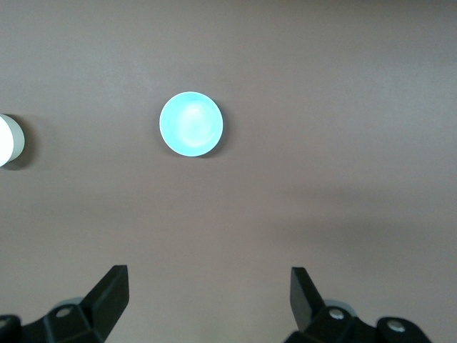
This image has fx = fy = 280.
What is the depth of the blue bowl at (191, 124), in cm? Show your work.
True span ≈ 12.2 cm
Edges: (191, 91), (191, 156)
Apparent span = 156 − 91 = 65 px
Distance = focal length × true span ÷ apparent span = 280 × 12.2 ÷ 65 = 52.6 cm
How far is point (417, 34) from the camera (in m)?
0.517
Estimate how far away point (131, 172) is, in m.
0.583
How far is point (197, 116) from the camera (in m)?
0.553
